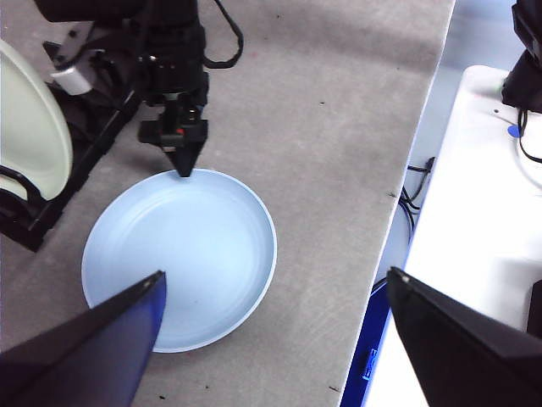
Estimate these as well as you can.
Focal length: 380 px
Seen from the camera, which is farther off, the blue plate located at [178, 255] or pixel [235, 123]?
pixel [235, 123]
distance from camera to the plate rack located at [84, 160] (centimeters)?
roughly 46.2 centimeters
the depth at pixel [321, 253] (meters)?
roughly 0.420 meters
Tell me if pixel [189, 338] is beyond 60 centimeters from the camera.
no
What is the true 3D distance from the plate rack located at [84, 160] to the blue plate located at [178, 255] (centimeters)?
roughly 17.0 centimeters
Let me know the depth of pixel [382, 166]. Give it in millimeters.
roughly 467 millimeters
